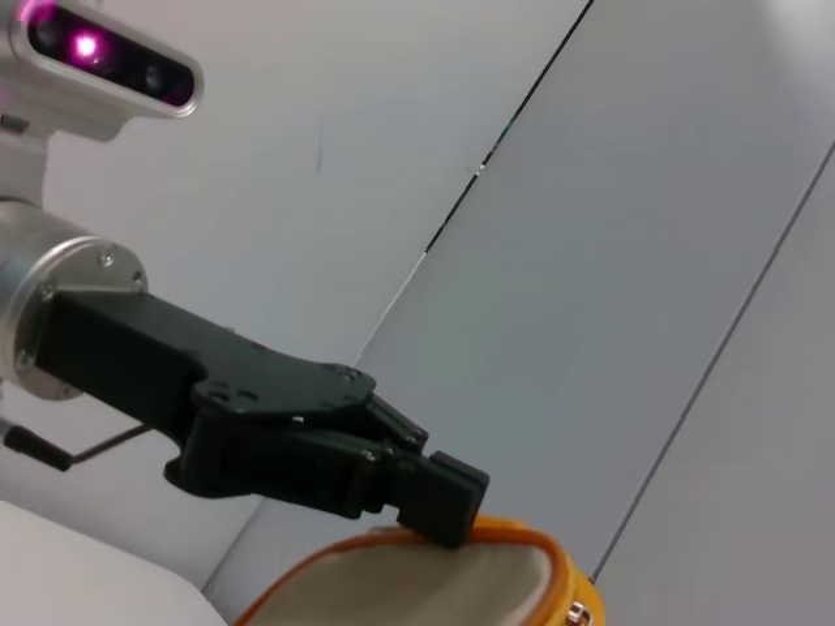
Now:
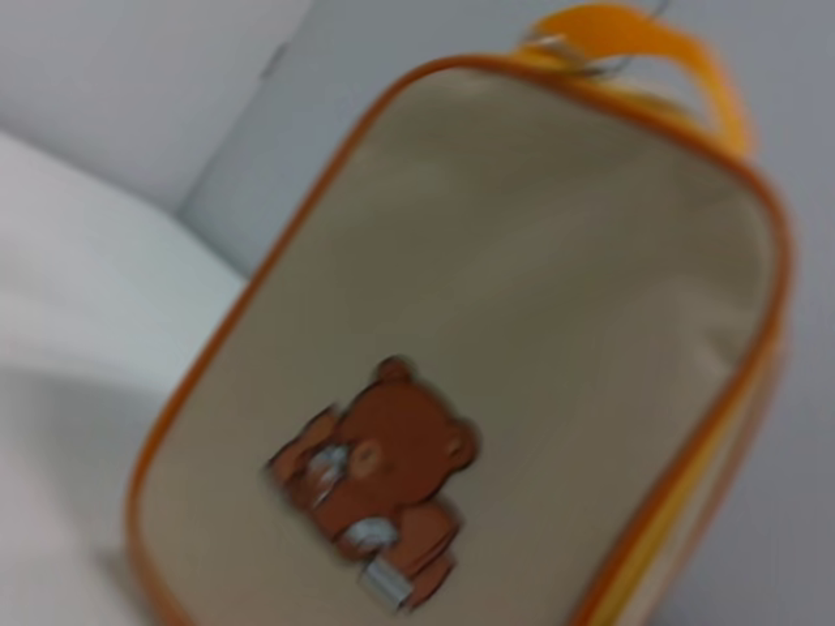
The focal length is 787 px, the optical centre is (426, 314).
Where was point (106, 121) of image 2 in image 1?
[143, 484]
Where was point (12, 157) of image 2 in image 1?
[29, 533]
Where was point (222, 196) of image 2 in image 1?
[258, 558]
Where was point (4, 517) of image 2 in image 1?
out of view
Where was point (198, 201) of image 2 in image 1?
[233, 563]
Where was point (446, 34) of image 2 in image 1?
[493, 388]
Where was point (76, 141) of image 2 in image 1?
[109, 506]
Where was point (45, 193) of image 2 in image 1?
[49, 579]
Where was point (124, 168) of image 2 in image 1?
[157, 532]
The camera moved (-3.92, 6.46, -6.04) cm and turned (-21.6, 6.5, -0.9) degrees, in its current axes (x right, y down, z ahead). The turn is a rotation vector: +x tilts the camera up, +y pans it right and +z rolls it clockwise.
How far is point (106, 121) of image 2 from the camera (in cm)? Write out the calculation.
Match in image 1: (143, 484)
Lens distortion: small
Without the rotation = (143, 484) rotated by (21.6, -6.5, 0.9) degrees = (39, 179)
Parallax in x = 39 − 106 = -67 px
Pixels from centre = 39 − 426 = -387 px
Depth = (focal length × move right − pixels from centre × move ahead) / parallax = (787 × (-3.92) − (-387) × (-6.04)) / (-67) = (-3085.04 − 2337.48) / (-67) = -5422.52 / (-67) = 80.9 cm
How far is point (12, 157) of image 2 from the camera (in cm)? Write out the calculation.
Match in image 1: (29, 533)
Lens distortion: small
Without the rotation = (29, 533) rotated by (21.6, -6.5, 0.9) degrees = (-77, 227)
Parallax in x = -77 − 12 = -89 px
Pixels from centre = -77 − 426 = -503 px
Depth = (focal length × move right − pixels from centre × move ahead) / parallax = (787 × (-3.92) − (-503) × (-6.04)) / (-89) = (-3085.04 − 3038.12) / (-89) = -6123.16 / (-89) = 68.8 cm
